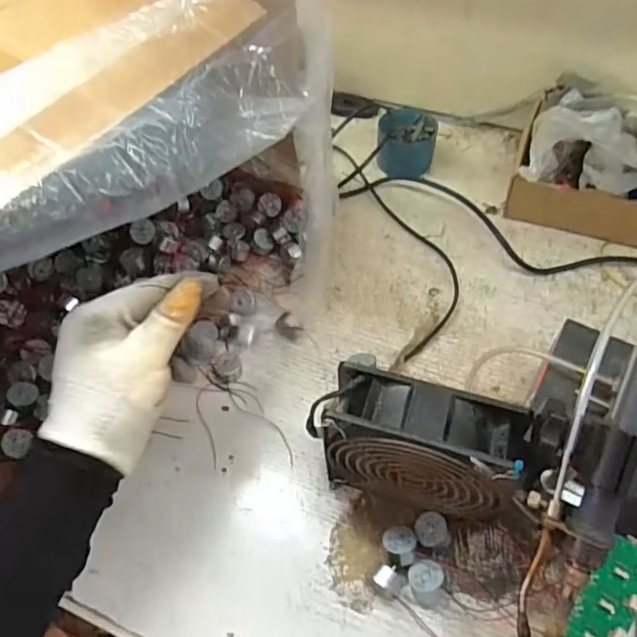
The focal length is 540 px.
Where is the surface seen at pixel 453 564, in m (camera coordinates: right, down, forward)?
(0.095, 0.172, 0.379)

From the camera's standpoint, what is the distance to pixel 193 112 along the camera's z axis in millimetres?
333

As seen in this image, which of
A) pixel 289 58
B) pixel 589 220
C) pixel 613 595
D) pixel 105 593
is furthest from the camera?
pixel 589 220

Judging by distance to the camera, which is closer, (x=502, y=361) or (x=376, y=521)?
(x=376, y=521)

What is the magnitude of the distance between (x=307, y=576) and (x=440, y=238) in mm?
346

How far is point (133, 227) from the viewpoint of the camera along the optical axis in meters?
0.495

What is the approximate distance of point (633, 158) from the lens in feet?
1.543

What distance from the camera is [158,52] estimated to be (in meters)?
0.327

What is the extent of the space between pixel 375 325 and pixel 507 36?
1.145ft

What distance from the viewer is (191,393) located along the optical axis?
0.461m

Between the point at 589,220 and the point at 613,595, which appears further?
the point at 589,220

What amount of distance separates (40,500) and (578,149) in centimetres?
56.4

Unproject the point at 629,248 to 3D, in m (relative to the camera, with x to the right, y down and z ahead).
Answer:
(0.302, -0.068, 0.527)

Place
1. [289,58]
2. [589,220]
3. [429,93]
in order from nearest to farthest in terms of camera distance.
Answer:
[289,58]
[589,220]
[429,93]

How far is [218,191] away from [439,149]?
0.270 m

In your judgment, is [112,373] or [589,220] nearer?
[112,373]

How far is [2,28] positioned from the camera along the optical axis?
1.077 ft

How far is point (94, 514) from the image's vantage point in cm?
32.8

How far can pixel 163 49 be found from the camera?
1.078 ft

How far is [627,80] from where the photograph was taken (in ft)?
1.782

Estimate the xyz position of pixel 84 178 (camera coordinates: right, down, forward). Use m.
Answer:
(-0.124, -0.074, 0.287)

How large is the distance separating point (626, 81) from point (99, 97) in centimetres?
50.7

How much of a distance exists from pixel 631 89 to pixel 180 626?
63.4cm
